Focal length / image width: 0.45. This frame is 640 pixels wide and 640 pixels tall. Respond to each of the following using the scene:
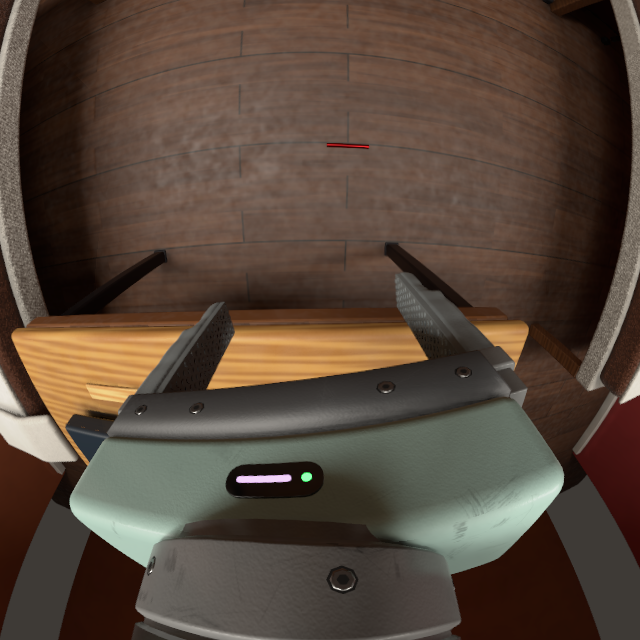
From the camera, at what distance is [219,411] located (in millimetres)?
69

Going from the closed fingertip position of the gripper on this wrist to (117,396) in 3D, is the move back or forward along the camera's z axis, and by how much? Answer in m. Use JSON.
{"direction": "forward", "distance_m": 0.260}

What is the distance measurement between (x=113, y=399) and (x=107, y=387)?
0.098 ft

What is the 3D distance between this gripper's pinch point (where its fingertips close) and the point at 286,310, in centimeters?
29.4

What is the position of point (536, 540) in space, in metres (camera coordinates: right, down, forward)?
(3.587, 3.654, 2.795)

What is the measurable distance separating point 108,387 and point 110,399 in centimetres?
3.3

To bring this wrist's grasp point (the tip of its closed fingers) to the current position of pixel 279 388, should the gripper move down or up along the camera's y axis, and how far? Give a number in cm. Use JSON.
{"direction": "down", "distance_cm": 2.9}

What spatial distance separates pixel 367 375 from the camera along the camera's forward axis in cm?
7.4

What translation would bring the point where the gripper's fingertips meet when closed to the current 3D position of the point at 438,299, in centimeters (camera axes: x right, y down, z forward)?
(6.3, 0.0, -5.4)

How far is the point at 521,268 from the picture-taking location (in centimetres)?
119.6

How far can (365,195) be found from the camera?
3.402ft

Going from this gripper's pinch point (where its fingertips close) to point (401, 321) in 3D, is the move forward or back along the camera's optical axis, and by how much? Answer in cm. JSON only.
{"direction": "forward", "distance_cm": 26.7}

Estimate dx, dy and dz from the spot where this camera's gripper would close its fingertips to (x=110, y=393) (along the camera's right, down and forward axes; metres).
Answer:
(-0.398, 0.152, 0.256)

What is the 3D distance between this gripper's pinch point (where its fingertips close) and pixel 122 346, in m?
0.396

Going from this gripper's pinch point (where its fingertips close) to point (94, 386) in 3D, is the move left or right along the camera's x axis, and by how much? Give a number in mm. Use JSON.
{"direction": "left", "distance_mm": 436}

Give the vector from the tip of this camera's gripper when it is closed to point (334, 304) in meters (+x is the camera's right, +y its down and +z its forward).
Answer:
(0.068, -0.057, 1.061)

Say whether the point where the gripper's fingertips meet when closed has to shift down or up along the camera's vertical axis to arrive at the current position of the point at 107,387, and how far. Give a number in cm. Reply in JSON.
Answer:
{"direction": "down", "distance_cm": 13.9}

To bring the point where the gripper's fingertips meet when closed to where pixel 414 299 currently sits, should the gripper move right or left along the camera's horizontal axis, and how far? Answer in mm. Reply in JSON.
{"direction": "right", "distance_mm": 53}

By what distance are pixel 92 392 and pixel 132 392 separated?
0.375 ft

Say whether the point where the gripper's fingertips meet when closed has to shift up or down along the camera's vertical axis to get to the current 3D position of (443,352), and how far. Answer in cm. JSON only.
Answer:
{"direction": "down", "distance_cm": 2.3}
